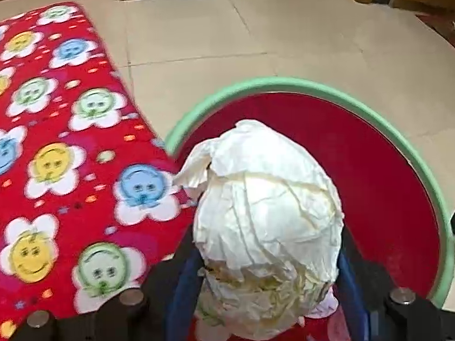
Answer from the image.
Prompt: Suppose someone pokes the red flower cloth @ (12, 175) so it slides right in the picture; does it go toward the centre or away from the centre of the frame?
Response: Toward the centre.

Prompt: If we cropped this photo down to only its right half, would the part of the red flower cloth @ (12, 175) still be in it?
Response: No.

